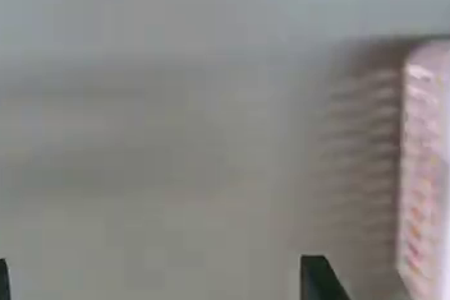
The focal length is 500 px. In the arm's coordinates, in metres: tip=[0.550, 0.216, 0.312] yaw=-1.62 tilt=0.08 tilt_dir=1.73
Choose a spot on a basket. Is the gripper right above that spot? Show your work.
Basket: pixel (431, 162)
Spot straight below the gripper: (204, 103)
Gap right in the picture ≈ 0.158 m
Gap up in the picture ≈ -0.021 m
Picture right, in the arm's axes = (cos(yaw), sin(yaw)) = (cos(-1.62), sin(-1.62)) = (-0.049, -0.999)
Picture up, in the arm's axes = (-sin(yaw), cos(yaw)) = (0.999, -0.049)
Move = gap right × picture right + gap up × picture up = 0.158 × (-0.049, -0.999) + (-0.021) × (0.999, -0.049) = (-0.029, -0.157) m
Target = tip + move = (0.550, 0.216) + (-0.029, -0.157) = (0.521, 0.059) m
Length of the move = √((-0.029)² + (-0.157)²) = 0.160 m
Lined up (within 0.02 m)? 0.160 ≥ 0.02, so no
